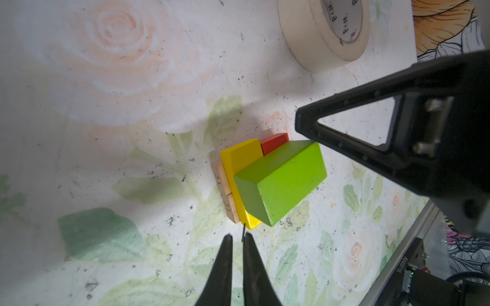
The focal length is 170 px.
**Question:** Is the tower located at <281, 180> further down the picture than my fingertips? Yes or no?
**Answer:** no

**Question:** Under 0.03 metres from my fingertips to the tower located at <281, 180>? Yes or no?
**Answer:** no

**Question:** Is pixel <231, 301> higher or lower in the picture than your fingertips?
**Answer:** lower

